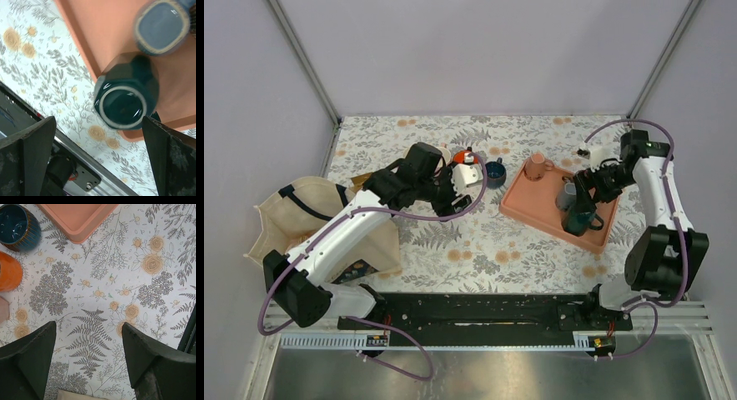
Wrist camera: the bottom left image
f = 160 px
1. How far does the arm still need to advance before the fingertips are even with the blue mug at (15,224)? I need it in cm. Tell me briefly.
Around 27.5cm forward.
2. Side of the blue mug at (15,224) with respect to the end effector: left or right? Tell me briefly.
left
